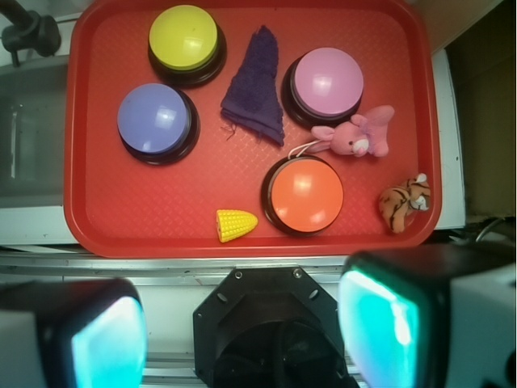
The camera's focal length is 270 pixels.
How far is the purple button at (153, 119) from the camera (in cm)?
27.0
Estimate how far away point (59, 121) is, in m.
0.300
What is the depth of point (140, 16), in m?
0.298
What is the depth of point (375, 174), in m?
0.286
